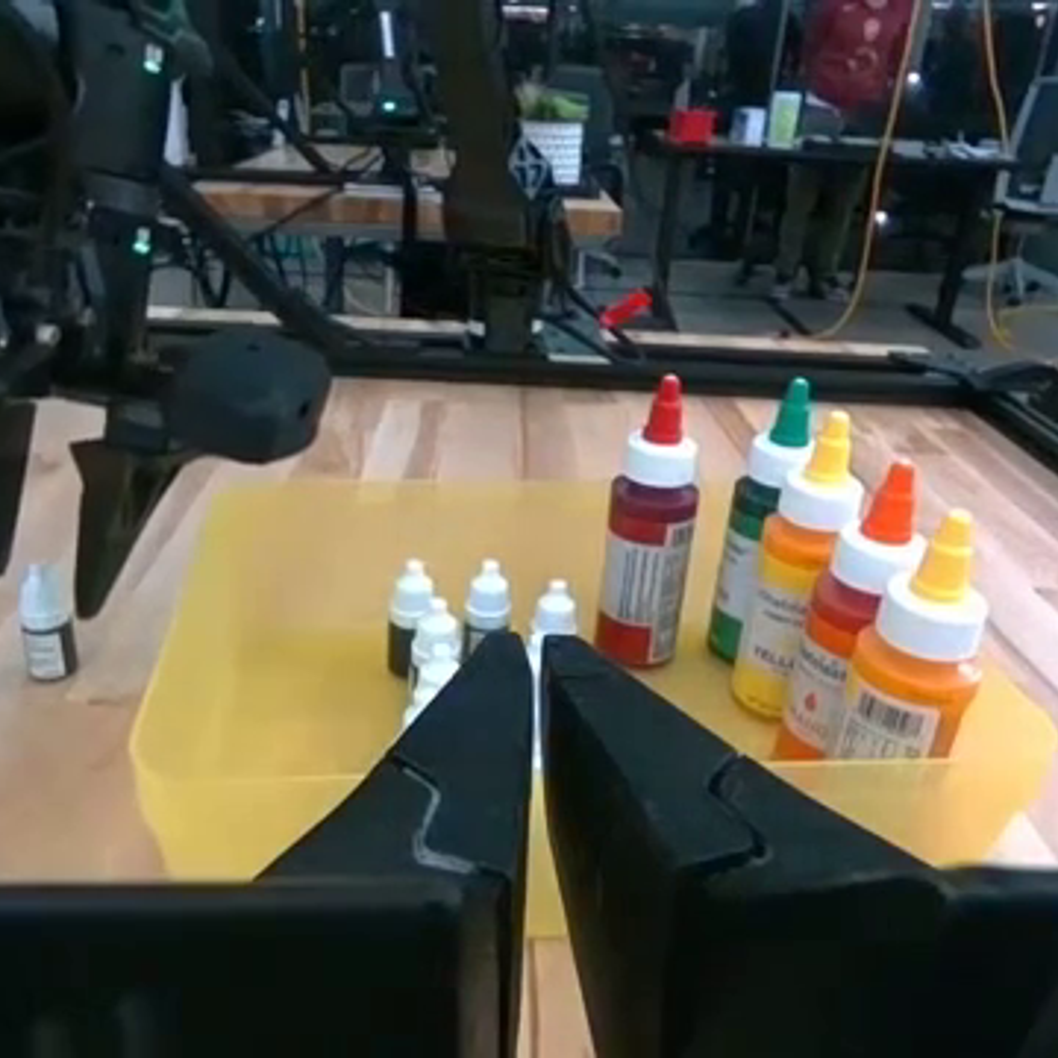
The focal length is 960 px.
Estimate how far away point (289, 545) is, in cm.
40.0
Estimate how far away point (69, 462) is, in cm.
57.2
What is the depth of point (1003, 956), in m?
0.035
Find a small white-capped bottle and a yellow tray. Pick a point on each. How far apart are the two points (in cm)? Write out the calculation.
Small white-capped bottle: pixel (48, 645), depth ≈ 37.0 cm
Yellow tray: pixel (265, 730), depth ≈ 35.6 cm
Offset across the image ≈ 9.2 cm
Depth offset = 37.0 - 35.6 = 1.4 cm
Distance = √(offset across the image² + depth offset²) = √(9.2² + 1.4²) = 9.3 cm
